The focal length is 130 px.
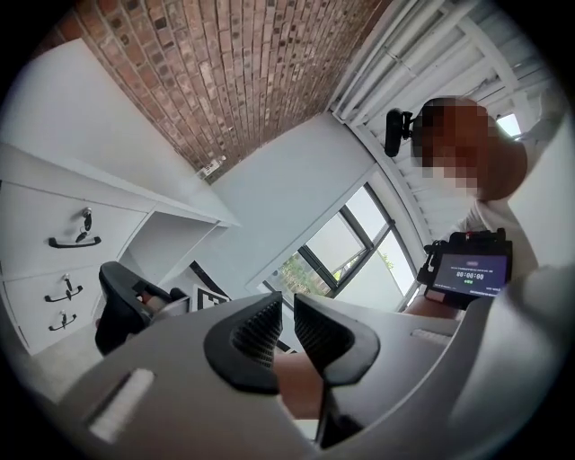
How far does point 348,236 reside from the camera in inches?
78.78

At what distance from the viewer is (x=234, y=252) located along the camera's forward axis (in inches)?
53.44

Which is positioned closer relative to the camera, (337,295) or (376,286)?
(337,295)

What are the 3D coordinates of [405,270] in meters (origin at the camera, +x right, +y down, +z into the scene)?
(2.488, 0.880, 2.211)

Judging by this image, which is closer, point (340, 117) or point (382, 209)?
point (340, 117)

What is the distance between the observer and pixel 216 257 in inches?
51.94

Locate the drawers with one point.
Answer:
[36,264]

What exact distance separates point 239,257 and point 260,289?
43.8 centimetres

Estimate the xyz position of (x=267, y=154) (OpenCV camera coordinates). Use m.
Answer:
(-0.216, -0.865, 1.443)

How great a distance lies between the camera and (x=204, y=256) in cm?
129.3

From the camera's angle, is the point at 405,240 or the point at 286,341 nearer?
the point at 286,341

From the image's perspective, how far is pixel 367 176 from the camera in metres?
1.663

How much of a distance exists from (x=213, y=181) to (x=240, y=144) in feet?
1.640

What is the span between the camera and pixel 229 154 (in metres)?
1.136

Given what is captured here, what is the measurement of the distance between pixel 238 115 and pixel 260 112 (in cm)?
23.1

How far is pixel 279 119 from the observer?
1168mm

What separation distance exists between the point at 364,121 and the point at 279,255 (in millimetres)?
2172

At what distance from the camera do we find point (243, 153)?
1.289m
